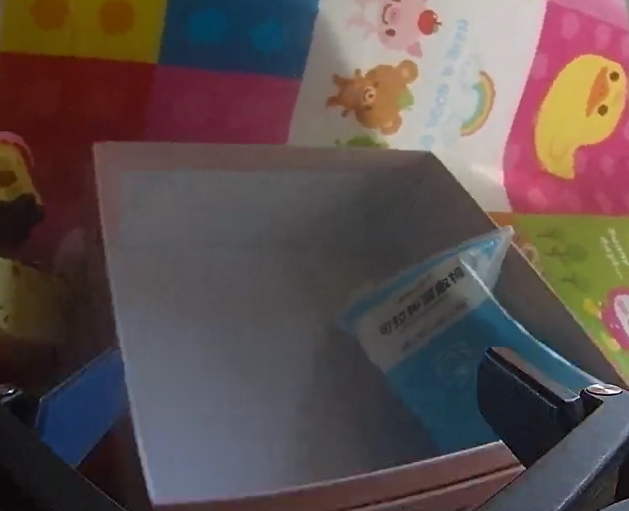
**Question:** How far away from the viewer does pixel (217, 214) sit? Tell me briefly.
**Answer:** In camera coordinates, pixel (217, 214) has a depth of 33.7 cm.

**Question:** Judging from the image, how far is pixel (225, 471) from pixel (473, 151)? Tell me briefly.
**Answer:** The 3D distance between pixel (225, 471) and pixel (473, 151) comes to 35.4 cm.

**Question:** Measure how far pixel (200, 401) and pixel (217, 214) are from each other. Tell me briefly.
**Answer:** Pixel (200, 401) and pixel (217, 214) sit about 10.9 cm from each other.

**Question:** Does pixel (457, 509) appear closer to the camera than pixel (200, 401) in this picture? Return a boolean.
**Answer:** True

**Question:** Say the depth of pixel (225, 471). Tell me briefly.
**Answer:** The distance between the lens and pixel (225, 471) is 24.5 cm.

**Question:** What depth would a depth sensor at the camera report for pixel (418, 400)? Tell me briefly.
**Answer:** The distance between the lens and pixel (418, 400) is 25.9 cm.

**Question:** For my depth test, please say which of pixel (456, 391) and pixel (473, 151) is the farther object. Tell me briefly.
**Answer:** Comparing how far pixel (456, 391) and pixel (473, 151) are from the camera, the farther is pixel (473, 151).

